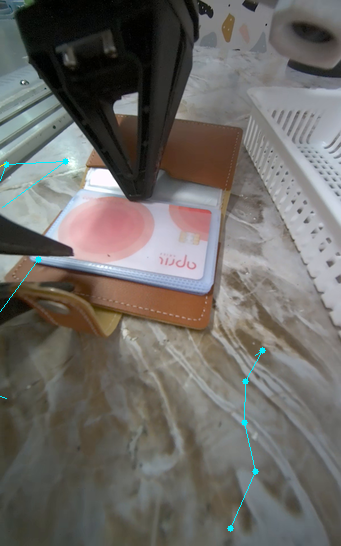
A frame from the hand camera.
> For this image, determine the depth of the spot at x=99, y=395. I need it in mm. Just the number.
81
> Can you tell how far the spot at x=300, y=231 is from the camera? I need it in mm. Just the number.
119
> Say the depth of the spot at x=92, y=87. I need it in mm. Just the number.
104
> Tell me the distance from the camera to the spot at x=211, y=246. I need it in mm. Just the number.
112
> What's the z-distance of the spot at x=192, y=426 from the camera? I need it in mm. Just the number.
77
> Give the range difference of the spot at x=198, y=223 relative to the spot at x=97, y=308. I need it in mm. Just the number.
23
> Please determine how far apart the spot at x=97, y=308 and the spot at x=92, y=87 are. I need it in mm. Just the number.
119
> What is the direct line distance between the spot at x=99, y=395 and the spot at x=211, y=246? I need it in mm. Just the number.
89
